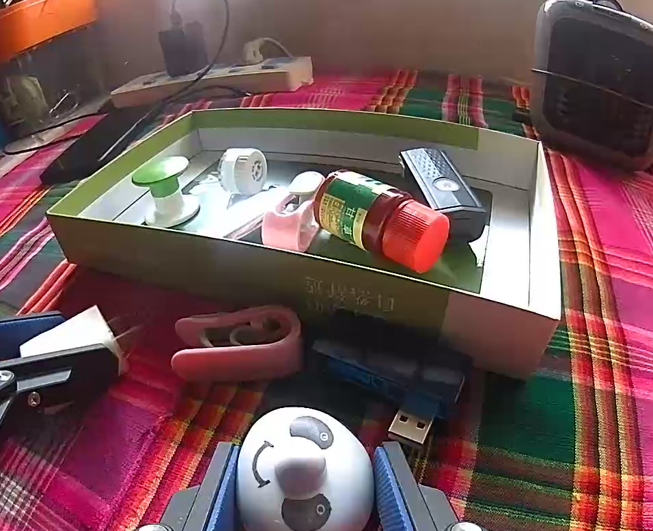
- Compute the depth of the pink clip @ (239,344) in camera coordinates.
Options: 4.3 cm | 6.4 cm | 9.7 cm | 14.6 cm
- 14.6 cm
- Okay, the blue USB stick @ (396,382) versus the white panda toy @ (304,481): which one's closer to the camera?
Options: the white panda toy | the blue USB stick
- the white panda toy
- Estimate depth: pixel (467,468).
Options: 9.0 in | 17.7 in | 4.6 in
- 4.6 in
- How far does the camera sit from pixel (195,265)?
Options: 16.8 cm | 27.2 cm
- 16.8 cm
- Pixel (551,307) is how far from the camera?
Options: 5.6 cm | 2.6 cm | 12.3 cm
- 12.3 cm
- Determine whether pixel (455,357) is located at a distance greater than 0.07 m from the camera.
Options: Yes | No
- Yes
